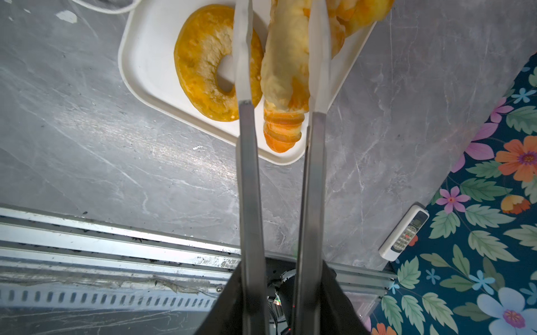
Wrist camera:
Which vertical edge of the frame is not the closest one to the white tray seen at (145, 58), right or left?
right
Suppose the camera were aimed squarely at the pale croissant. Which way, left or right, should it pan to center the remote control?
right
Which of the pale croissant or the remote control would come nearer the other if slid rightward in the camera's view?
the pale croissant
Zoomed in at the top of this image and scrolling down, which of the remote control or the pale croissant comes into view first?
the pale croissant
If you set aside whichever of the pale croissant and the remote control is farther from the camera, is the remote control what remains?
no
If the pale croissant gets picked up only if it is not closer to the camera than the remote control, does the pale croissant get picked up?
no
